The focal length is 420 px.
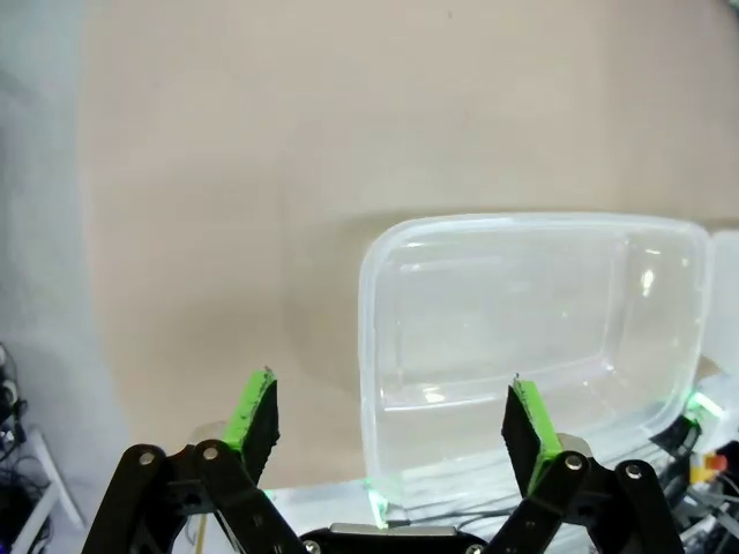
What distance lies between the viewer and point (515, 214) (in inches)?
14.09

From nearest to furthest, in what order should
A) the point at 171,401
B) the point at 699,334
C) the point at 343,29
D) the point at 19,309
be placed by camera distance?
the point at 343,29, the point at 171,401, the point at 699,334, the point at 19,309

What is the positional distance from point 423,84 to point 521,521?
325 mm

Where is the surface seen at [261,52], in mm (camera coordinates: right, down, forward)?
(-86, -183, 290)

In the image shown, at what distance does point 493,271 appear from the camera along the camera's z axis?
36.5cm

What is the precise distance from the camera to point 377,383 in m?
0.368

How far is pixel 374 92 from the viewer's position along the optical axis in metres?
0.314

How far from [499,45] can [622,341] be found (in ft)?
1.125

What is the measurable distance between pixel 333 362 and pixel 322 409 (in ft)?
0.152

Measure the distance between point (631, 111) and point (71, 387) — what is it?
5.209 feet

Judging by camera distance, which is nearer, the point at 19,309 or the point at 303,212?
the point at 303,212

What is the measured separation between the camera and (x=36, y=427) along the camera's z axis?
1.125m

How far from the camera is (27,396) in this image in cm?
109.3

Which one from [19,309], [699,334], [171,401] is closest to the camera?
[171,401]

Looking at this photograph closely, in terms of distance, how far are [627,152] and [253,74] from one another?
1.218ft

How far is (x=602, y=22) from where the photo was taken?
13.04 inches

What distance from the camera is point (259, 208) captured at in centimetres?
31.8

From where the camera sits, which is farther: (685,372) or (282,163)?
(685,372)

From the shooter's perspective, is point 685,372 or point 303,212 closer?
point 303,212

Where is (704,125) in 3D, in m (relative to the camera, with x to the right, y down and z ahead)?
(0.428, -0.202, 0.382)

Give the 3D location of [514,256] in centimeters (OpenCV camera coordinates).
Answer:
(13.2, -2.4, 36.6)

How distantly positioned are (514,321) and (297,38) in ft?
1.036

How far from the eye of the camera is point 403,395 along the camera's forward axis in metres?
0.375
